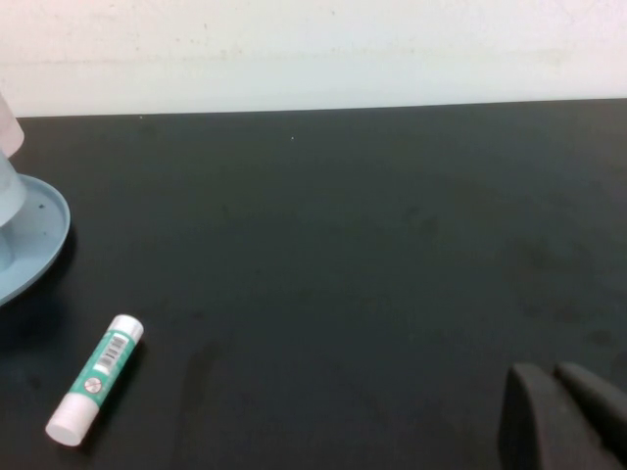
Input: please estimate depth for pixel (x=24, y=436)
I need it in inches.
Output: 12.6
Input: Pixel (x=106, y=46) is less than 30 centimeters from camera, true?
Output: No
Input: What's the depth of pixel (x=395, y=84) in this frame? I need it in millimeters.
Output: 589
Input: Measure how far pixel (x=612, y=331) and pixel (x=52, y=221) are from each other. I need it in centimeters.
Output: 39.8
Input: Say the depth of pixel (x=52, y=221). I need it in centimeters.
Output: 44.9
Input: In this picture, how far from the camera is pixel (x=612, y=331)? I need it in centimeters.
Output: 37.7
